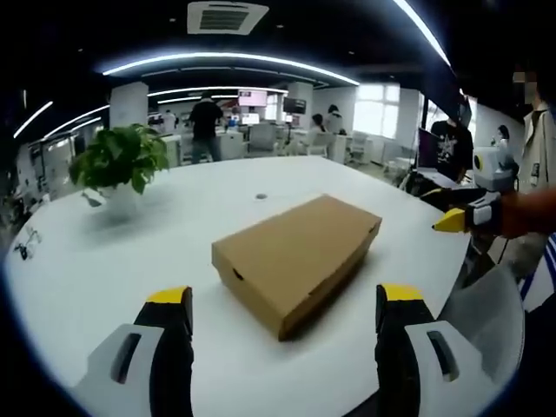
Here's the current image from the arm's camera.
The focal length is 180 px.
From where the picture was taken, point column 234, row 138 is about 2.95 m away.
From where the picture was taken, point column 318, row 100 is about 6.04 m away.
From where the picture was taken, point column 243, row 217 is about 0.50 m away.
From where the picture was taken, point column 386, row 307 is about 0.08 m away.
From where the picture was taken, point column 427, row 174 is about 0.78 m away.
